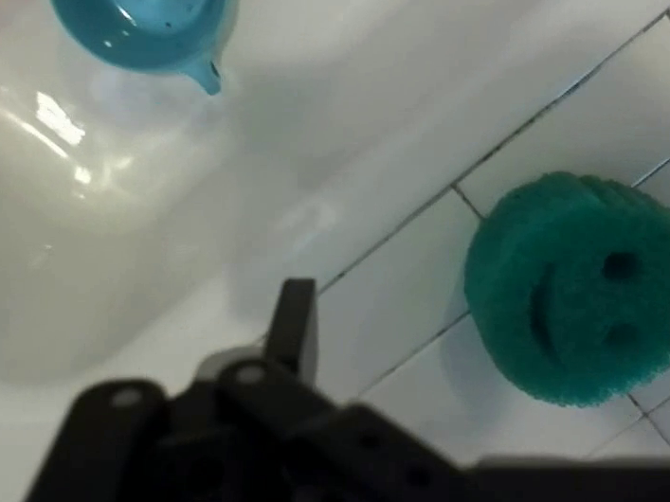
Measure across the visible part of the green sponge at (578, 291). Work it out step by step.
True size ≈ 9.7 cm
Edges: (542, 400), (615, 182)
Apparent size = √((615 - 542)² + (400 - 182)²) = 230 px
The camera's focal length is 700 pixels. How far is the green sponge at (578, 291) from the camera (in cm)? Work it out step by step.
Distance from the camera = focal length · true size / apparent size = 700 · 9.7 / 230 = 29.5 cm
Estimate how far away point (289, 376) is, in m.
0.116
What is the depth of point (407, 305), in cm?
32.2
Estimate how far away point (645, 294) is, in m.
0.283
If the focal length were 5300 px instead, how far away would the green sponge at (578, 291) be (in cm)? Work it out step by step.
Distance from the camera = focal length · true size / apparent size = 5300 · 9.7 / 230 = 223.5 cm
